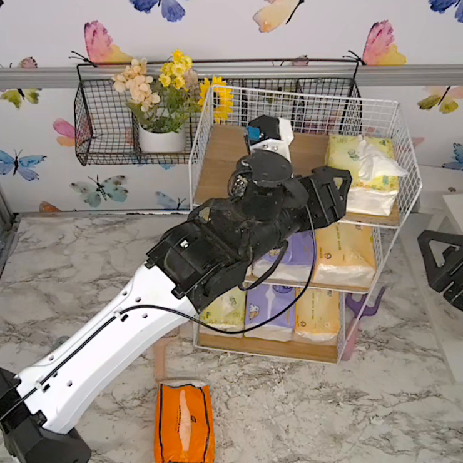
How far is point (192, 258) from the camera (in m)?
0.470
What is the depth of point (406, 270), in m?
1.125
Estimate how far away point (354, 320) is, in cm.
102.2
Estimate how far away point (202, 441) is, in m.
0.799
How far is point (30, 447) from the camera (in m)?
0.412
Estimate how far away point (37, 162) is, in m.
1.143
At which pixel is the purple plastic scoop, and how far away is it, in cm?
(356, 307), 105.8 cm
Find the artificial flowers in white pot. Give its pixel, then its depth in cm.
(163, 114), 94.6 cm
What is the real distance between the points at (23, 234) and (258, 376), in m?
0.687
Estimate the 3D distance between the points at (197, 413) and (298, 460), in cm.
20.4
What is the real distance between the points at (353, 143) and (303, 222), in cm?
19.9
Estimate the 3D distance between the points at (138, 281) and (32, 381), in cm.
13.7
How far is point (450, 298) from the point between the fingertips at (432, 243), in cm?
11.0
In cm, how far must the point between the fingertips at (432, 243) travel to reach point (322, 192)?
14.3
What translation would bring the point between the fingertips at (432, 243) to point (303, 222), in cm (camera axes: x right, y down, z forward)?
-15.1, -2.6, 0.9
